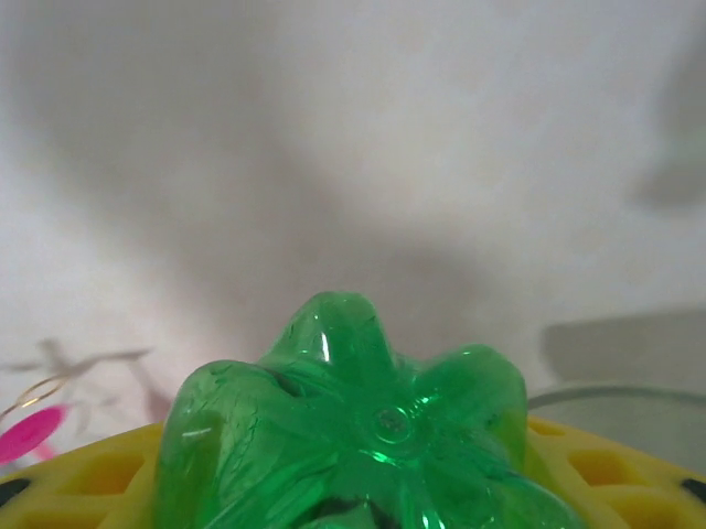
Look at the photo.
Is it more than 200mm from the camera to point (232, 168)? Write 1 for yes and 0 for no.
1
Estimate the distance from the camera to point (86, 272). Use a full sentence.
The photo places point (86, 272) at a depth of 467mm.
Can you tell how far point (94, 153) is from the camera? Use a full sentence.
Point (94, 153) appears at a camera distance of 388mm.
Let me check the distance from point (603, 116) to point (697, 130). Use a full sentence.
Taking depth into account, point (603, 116) and point (697, 130) are 58mm apart.
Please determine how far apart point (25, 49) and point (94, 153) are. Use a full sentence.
distance from point (25, 49) to point (94, 153) is roughly 91mm
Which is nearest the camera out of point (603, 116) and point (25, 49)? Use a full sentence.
For point (603, 116) versus point (25, 49), closer to the camera is point (603, 116).
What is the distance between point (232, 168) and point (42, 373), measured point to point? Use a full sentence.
The estimated distance from point (42, 373) to point (232, 168) is 454mm.
